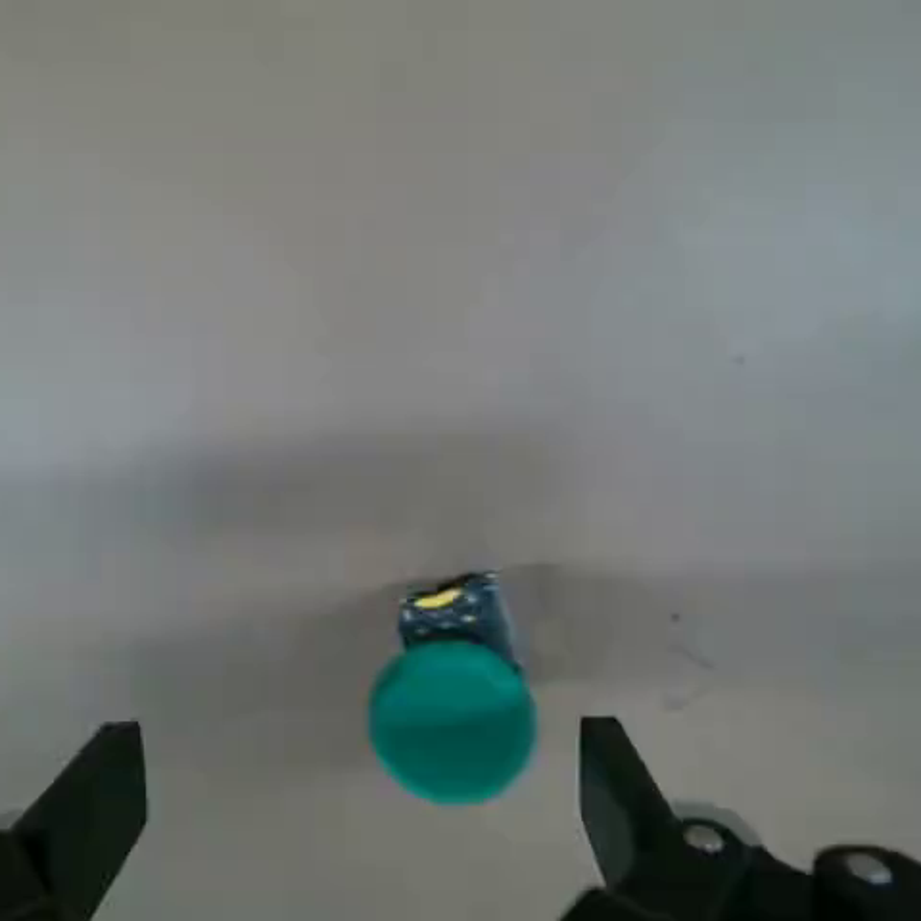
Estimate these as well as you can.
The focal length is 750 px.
1. For my lab report, what is the width of the green button at (451, 708) (inches)? Answer in JSON.
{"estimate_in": 1.5}
2. distance camera the green button at (451, 708)
Use inches. Answer in JSON.
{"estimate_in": 6.7}
